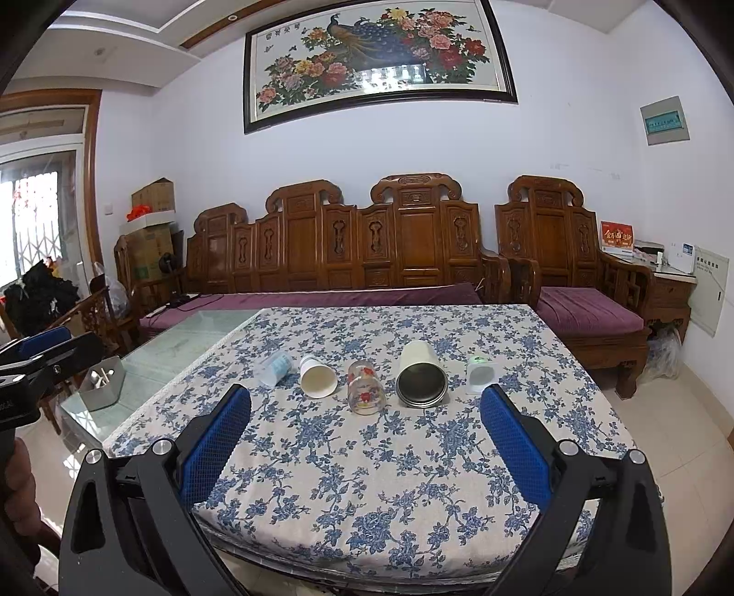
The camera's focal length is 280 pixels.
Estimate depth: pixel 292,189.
Close to 64.8in.

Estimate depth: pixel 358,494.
Close to 12.3in.

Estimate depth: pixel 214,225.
Close to 72.0in.

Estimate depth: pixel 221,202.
Close to 71.2in.

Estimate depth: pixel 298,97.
Close to 57.0in.

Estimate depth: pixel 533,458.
Close to 2.6in.

